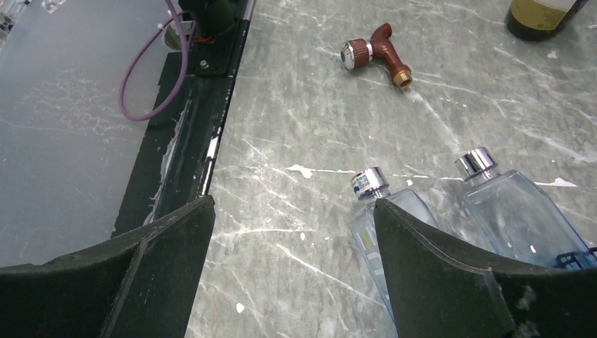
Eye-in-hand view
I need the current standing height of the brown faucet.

1.4 inches

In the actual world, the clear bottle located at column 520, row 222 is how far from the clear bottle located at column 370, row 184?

5.2 inches

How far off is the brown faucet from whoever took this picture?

16.0 inches

